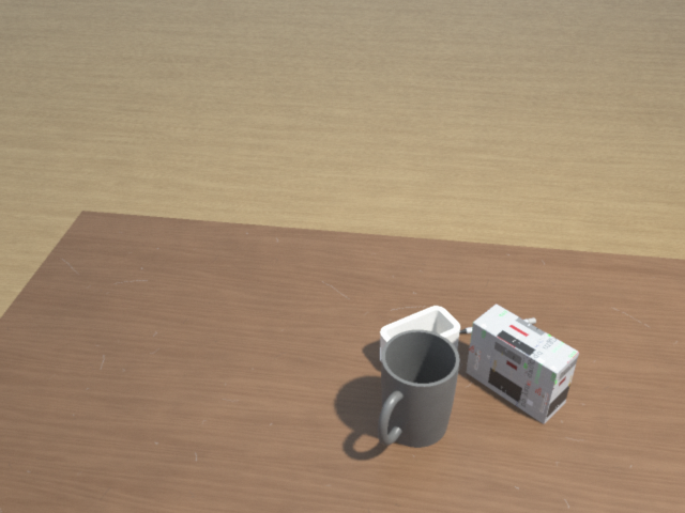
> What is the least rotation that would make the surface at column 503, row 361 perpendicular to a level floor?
0°
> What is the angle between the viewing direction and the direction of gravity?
51°
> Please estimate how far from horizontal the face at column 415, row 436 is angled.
86°
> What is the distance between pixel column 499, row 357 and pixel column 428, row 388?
12.3 centimetres
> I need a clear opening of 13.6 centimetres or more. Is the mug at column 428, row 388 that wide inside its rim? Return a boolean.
false
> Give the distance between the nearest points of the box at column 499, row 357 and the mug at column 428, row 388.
5.4 centimetres
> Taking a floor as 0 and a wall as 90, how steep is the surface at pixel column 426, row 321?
90°
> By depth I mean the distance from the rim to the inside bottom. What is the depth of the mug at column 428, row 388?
9.7 centimetres
